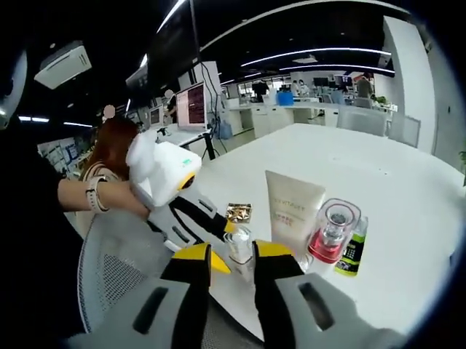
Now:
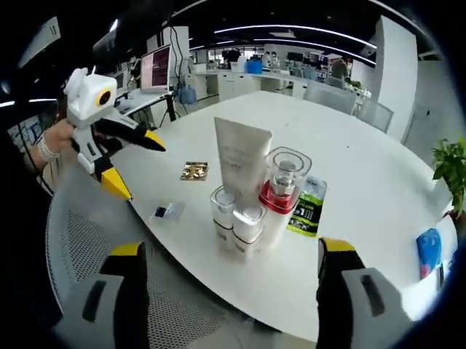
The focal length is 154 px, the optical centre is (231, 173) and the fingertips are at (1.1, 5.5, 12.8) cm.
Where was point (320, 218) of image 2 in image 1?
[362, 256]
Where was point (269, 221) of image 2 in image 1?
[316, 269]
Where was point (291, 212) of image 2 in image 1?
[337, 260]
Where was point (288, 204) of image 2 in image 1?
[335, 254]
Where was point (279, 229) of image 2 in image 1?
[324, 275]
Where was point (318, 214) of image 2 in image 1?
[360, 251]
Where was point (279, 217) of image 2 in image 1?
[326, 266]
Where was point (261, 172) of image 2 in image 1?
[311, 224]
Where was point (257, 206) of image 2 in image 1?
[305, 255]
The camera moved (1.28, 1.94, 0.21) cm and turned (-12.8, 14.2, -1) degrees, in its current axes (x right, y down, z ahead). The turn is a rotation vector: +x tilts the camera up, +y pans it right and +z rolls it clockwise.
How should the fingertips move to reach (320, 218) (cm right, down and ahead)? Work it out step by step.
Same point in image 1: (362, 256)
Lens distortion: too large to triangulate
Depth ≈ 25.1 cm
Right of the camera ≈ 17.1 cm
Down from the camera ≈ 8.7 cm
From the fingertips = (right, down, depth) − fingertips = (17.1, 8.7, 25.1) − (1.1, 5.5, 12.8) = (16.0, 3.2, 12.3) cm
Would closing now pinch that exact spot? no
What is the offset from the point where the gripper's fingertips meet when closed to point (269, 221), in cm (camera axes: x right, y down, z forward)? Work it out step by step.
Same point in image 1: (316, 269)
Lens distortion: too large to triangulate
Depth ≈ 15.4 cm
Right of the camera ≈ 4.0 cm
Down from the camera ≈ 5.0 cm
From the fingertips = (right, down, depth) − fingertips = (4.0, 5.0, 15.4) − (1.1, 5.5, 12.8) = (2.9, -0.5, 2.6) cm
Would closing now pinch that exact spot? no
